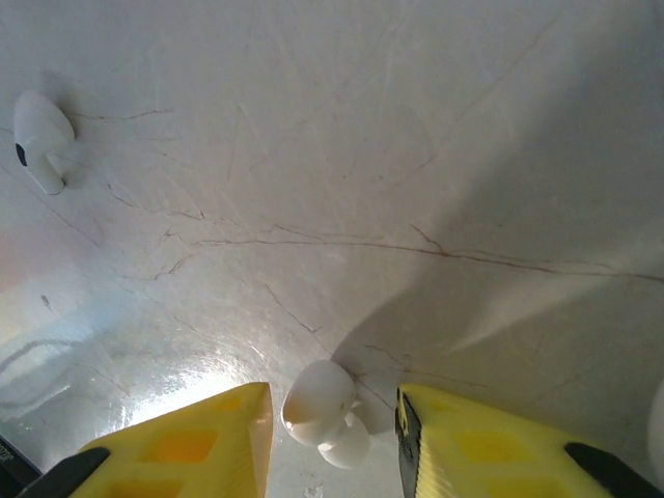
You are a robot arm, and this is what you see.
The table at <342, 156> is how far from the camera in inches? Leave out the unit.

3.0

Report the point-to-point distance between the white earbud at <324, 407> and the table at <342, 156>. I need it in inches. Leave out the unit.

2.1

How far away from the viewer does the white earbud at <324, 407> sit in inches? Leave out the unit.

3.5

